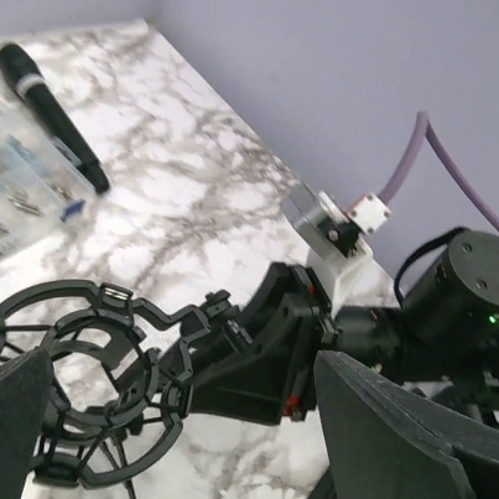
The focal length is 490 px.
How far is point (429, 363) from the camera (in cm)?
33.3
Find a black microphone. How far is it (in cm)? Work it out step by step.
Position in the image: (20, 71)
Opposite edges: (2, 45), (99, 193)
Size in pixels = sqrt((99 - 2)**2 + (193 - 45)**2) = 177 px
Real size ~ 23.2 cm
Depth = focal length * real size / size in pixels = 490 * 23.2 / 177 = 64.2 cm
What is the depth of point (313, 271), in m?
0.32
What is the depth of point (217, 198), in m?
0.71
